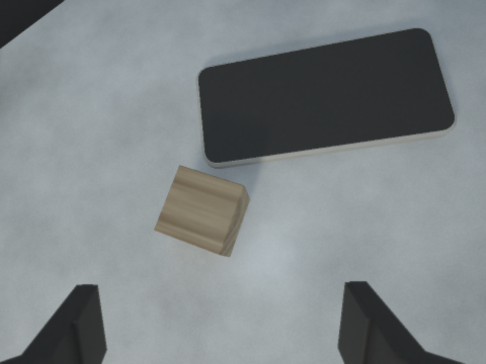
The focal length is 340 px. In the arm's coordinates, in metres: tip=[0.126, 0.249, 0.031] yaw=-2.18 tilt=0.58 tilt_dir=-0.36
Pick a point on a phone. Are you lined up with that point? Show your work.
Phone: pixel (324, 99)
Going straight down, the gripper lands at: (251, 291)
Offset right in the picture: about 0.050 m
Offset up in the picture: about 0.112 m
Picture right, in the arm's axes = (cos(yaw), sin(yaw)) = (cos(-2.18), sin(-2.18)) = (-0.572, -0.820)
Picture up, in the arm's axes = (-sin(yaw), cos(yaw)) = (0.820, -0.572)
Move = offset right * picture right + offset up * picture up = 0.050 * (-0.572, -0.820) + 0.112 * (0.820, -0.572) = (0.063, -0.105) m
Goal = tip + move = (0.126, 0.249) + (0.063, -0.105) = (0.189, 0.144) m
Distance to move = sqrt(0.063^2 + (-0.105)^2) = 0.122 m
Lined up (within 0.02 m)? 0.122 >= 0.02, so no
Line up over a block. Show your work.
Block: pixel (204, 210)
Going straight down, the gripper lands at: (251, 291)
Offset right in the picture: about -0.019 m
Offset up in the picture: about 0.041 m
Picture right, in the arm's axes = (cos(yaw), sin(yaw)) = (cos(-2.18), sin(-2.18)) = (-0.572, -0.820)
Picture up, in the arm's axes = (-sin(yaw), cos(yaw)) = (0.820, -0.572)
Move = offset right * picture right + offset up * picture up = -0.019 * (-0.572, -0.820) + 0.041 * (0.820, -0.572) = (0.044, -0.008) m
Goal = tip + move = (0.126, 0.249) + (0.044, -0.008) = (0.170, 0.241) m
Distance to move = sqrt(0.044^2 + (-0.008)^2) = 0.045 m
Lined up to begin with (within 0.02 m)? 0.045 >= 0.02, so no
